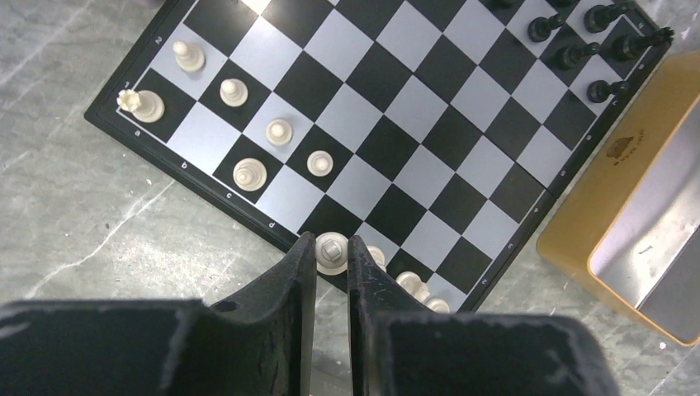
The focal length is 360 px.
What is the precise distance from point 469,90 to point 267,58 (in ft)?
0.430

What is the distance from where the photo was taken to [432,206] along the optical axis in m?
0.241

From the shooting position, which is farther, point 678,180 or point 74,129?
point 678,180

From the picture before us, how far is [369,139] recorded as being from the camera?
0.229 m

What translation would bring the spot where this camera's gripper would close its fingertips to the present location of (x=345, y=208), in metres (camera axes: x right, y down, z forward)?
(0.004, -0.012, 0.082)

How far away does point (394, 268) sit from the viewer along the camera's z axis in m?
0.242

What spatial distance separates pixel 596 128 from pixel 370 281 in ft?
0.809

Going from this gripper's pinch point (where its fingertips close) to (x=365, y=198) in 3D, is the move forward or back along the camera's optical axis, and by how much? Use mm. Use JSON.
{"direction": "forward", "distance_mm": 83}

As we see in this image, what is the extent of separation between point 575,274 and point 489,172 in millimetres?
101

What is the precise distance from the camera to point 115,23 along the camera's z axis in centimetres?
21.3

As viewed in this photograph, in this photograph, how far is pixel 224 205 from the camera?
0.221m

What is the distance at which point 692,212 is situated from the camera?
0.292 meters

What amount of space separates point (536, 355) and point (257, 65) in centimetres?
21.7

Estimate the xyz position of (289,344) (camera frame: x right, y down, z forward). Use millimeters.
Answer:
(-12, 28, 70)

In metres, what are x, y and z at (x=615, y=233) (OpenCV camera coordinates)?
(0.213, 0.026, 0.282)

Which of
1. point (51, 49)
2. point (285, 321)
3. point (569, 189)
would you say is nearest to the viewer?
point (285, 321)

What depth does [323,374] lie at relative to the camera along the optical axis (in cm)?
26.0

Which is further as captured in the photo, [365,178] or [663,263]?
[663,263]

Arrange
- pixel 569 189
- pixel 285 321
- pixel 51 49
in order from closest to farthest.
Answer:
pixel 285 321, pixel 51 49, pixel 569 189

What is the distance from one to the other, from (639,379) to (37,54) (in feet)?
1.674

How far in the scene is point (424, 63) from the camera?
228 mm

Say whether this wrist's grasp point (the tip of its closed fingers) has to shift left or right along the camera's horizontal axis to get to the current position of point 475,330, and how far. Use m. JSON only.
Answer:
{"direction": "right", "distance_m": 0.018}

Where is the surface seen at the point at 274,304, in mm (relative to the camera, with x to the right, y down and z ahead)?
(-16, 23, 78)

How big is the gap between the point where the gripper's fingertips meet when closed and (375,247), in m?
0.092

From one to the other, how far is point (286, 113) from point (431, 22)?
109mm

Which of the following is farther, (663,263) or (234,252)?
(663,263)

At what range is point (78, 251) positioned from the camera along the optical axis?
0.226 metres
